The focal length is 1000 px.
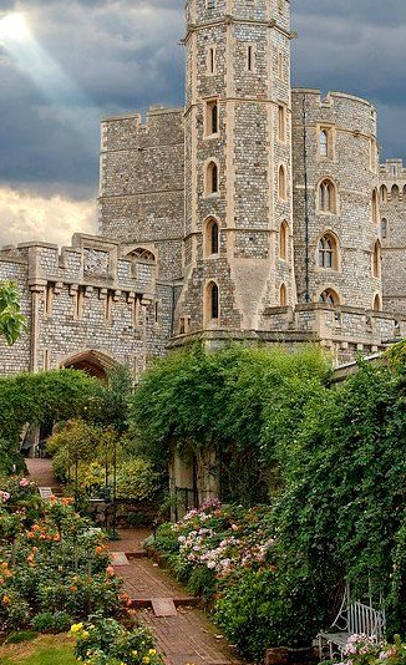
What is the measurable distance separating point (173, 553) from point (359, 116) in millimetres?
29992

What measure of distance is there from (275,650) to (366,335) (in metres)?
15.8

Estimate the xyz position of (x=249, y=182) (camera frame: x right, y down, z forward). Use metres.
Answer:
(1.60, -5.13, 33.90)

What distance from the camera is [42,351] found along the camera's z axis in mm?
29083

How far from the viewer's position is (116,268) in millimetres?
31086

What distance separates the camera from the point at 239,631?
11.3 metres

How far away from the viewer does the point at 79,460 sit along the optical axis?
2274 centimetres

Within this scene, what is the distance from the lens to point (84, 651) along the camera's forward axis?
28.4ft

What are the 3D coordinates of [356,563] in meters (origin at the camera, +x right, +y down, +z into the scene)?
(1.37, 2.06, 8.96)

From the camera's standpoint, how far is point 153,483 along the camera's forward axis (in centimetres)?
2111

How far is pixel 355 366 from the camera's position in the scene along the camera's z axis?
15.2 meters

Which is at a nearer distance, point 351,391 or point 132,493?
point 351,391

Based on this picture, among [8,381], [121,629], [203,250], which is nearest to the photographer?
[121,629]

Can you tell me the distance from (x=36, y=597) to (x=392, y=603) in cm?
597

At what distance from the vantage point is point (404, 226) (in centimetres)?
5452

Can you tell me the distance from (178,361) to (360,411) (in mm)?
9983

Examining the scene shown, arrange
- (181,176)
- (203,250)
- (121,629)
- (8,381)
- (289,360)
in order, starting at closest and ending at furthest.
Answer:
(121,629) < (289,360) < (8,381) < (203,250) < (181,176)

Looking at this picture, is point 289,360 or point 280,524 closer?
point 280,524

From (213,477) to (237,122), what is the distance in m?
18.9

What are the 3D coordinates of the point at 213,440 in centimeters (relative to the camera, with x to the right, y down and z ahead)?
(19, 191, 1772)

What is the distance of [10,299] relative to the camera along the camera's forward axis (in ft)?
29.9

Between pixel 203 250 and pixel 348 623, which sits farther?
pixel 203 250

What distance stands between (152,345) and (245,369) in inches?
630
